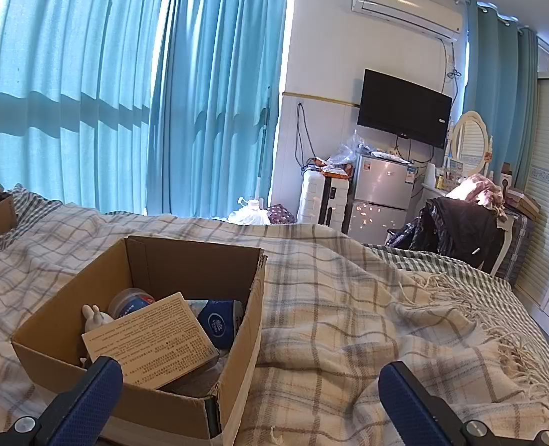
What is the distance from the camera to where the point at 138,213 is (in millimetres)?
2077

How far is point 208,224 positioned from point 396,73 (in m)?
2.089

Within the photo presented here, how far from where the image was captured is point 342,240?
0.585 meters

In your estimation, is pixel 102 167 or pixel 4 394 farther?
pixel 102 167

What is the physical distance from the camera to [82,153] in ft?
4.307

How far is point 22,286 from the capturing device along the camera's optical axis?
1.222ft

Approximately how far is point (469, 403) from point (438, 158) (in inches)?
93.19

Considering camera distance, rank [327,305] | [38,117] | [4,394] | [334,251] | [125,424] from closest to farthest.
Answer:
[125,424]
[4,394]
[327,305]
[334,251]
[38,117]

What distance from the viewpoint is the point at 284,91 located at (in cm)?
213.6

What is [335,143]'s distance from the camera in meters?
2.203

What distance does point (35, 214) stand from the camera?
0.628 metres

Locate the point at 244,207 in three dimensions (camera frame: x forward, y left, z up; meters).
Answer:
(1.819, 0.178, 0.093)

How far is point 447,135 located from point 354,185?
97.1 cm

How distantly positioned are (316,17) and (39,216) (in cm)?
223.2

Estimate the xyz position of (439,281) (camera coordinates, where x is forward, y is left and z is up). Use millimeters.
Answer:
(562, -341, -107)

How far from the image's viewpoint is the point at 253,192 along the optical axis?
2.433 m

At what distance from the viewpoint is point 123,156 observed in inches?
69.33

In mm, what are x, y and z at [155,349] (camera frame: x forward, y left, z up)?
(228, 99, -104)

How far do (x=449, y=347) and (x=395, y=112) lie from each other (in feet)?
6.936

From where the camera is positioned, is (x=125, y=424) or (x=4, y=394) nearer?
(x=125, y=424)

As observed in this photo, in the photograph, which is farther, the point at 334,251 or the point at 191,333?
the point at 334,251

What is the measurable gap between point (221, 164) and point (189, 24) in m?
1.214

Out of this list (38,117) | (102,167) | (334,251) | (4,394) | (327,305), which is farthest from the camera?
(102,167)
